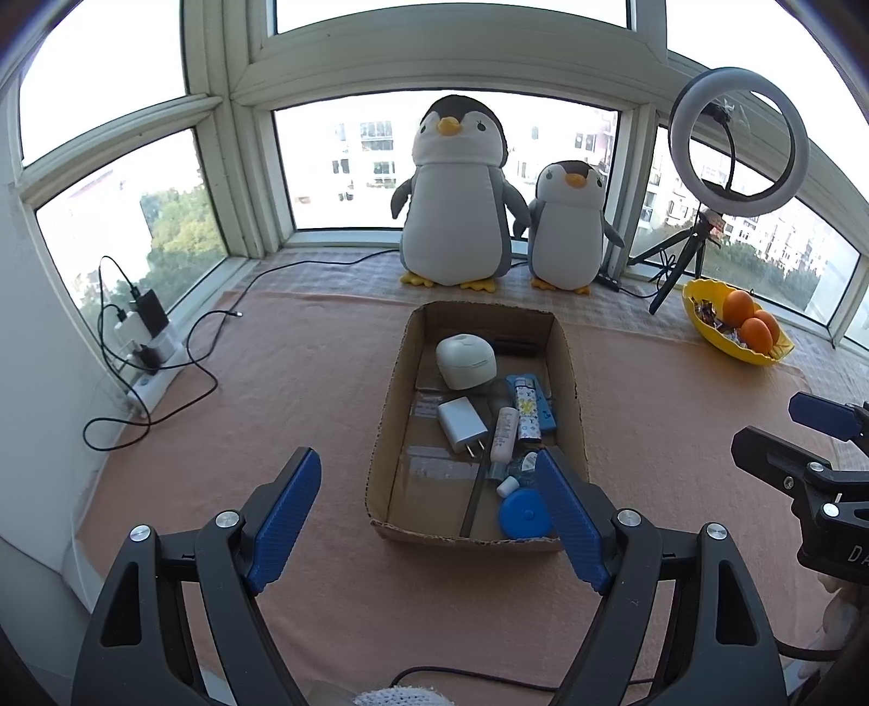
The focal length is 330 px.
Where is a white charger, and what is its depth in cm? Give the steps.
Pixel: (463, 427)
Endpoints: (446, 436), (481, 419)
Size in pixels = √((481 − 446)² + (436 − 419)²) = 39 px
Actual size ≈ 3.7 cm
Distance = focal length × actual size / size in pixels = 330 × 3.7 / 39 = 31.3 cm
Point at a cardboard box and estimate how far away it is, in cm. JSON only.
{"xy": [417, 491], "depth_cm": 28.8}
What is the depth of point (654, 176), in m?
0.425
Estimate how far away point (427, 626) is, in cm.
20.4
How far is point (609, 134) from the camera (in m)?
0.406
